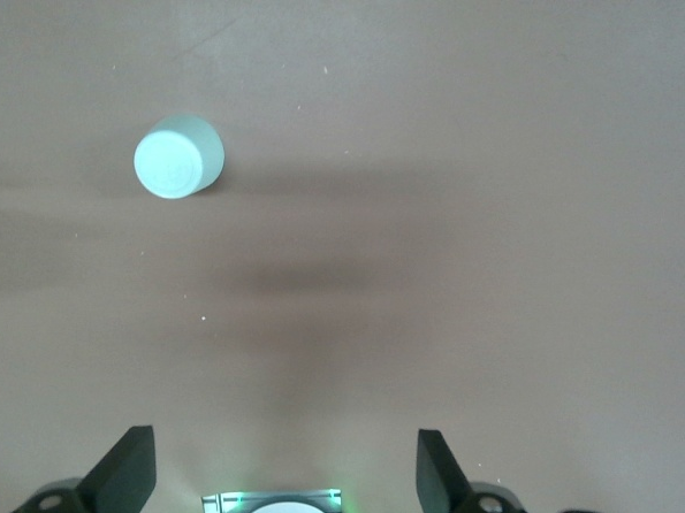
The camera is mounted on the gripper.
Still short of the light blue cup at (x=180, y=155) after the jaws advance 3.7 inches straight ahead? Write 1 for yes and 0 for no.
1

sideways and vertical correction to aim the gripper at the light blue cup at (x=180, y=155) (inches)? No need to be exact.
4 inches to the left and 5 inches up

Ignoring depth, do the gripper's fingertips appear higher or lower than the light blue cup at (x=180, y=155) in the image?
lower

